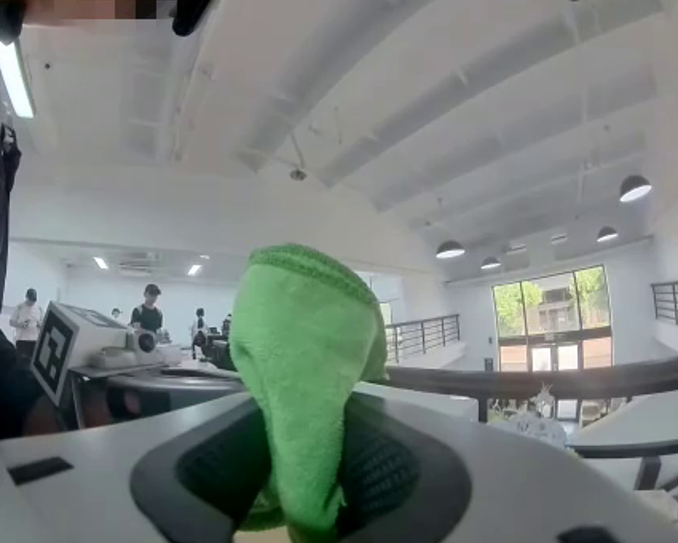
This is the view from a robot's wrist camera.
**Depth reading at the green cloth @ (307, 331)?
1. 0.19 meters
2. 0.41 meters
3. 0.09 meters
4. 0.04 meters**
3. 0.09 meters

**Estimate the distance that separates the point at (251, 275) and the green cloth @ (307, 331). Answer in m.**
0.03 meters

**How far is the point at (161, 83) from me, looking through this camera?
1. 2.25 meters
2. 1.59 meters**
2. 1.59 meters

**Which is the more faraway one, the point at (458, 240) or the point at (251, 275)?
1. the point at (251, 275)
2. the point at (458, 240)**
2. the point at (458, 240)

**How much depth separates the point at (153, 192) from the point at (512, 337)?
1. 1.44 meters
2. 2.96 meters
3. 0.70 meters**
2. 2.96 meters

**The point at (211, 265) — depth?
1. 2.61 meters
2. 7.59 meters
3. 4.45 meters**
3. 4.45 meters

